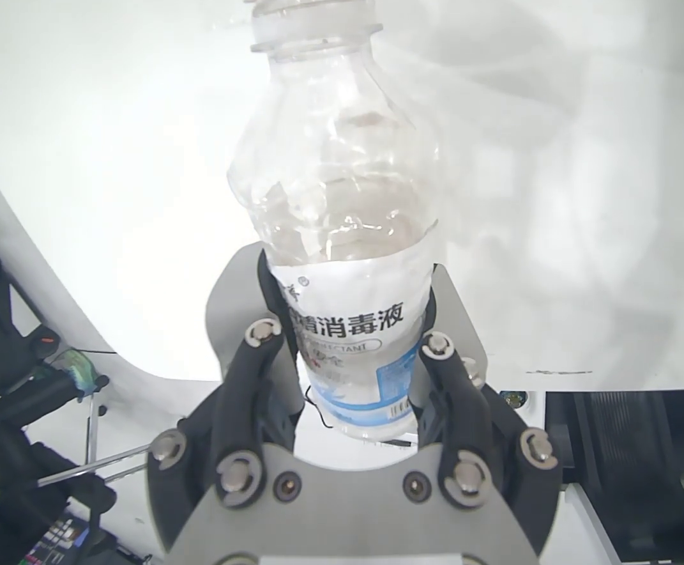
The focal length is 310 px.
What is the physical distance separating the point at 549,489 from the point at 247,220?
17.0cm

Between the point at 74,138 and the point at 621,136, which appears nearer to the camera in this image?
the point at 621,136

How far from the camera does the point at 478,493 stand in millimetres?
56

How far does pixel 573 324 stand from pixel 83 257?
33.0cm

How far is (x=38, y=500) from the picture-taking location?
1164 mm

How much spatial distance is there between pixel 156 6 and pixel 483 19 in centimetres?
13.8

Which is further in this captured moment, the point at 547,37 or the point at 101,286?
the point at 101,286

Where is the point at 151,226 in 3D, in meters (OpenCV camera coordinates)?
(-0.121, -0.035, 0.194)

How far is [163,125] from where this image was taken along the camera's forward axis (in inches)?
6.08

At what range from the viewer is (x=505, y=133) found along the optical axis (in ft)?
0.397

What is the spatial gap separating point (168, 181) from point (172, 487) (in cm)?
16.0

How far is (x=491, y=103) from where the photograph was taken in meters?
0.116

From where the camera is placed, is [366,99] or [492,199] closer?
[366,99]

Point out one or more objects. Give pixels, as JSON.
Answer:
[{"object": "clear plastic bottle", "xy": [336, 181]}]

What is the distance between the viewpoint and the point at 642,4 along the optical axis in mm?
85

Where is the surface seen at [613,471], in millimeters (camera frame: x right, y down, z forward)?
(510, 358, 525)

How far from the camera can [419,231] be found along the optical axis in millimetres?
83

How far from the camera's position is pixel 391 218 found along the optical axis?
0.077m
